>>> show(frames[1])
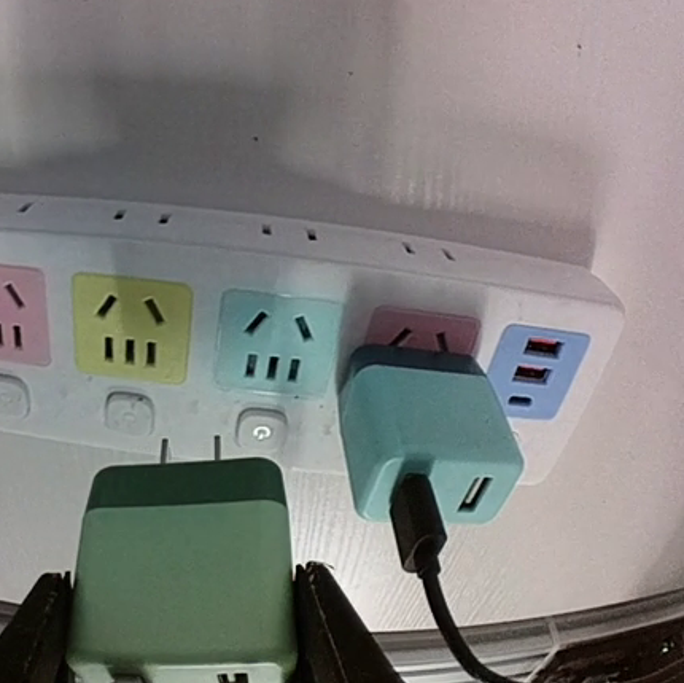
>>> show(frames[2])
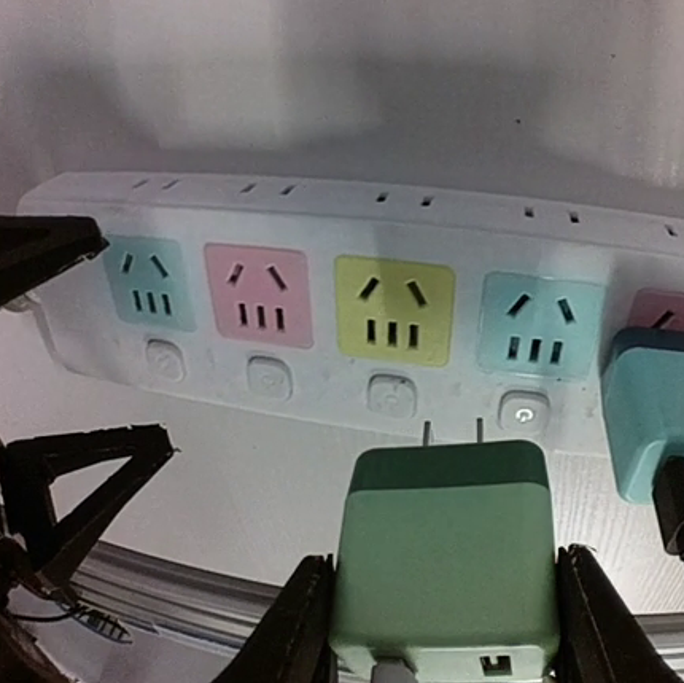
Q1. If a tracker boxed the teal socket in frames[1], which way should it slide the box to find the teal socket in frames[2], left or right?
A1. Right.

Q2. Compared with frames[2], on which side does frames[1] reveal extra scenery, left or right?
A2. Right.

